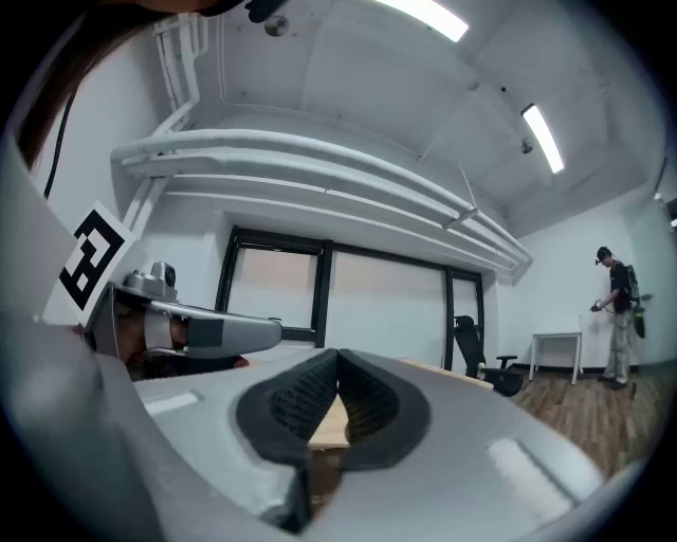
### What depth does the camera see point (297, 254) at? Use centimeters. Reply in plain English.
Point (297, 254) appears at a camera distance of 148.8 cm.

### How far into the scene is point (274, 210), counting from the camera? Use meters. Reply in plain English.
The estimated depth of point (274, 210) from the camera is 1.194 m.

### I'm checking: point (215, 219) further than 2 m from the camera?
no

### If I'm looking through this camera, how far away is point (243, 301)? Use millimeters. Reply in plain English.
From the viewpoint of this photo, point (243, 301) is 1279 mm away.

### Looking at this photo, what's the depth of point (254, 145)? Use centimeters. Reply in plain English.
Point (254, 145) is at a depth of 73.9 cm.

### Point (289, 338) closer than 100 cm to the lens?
no

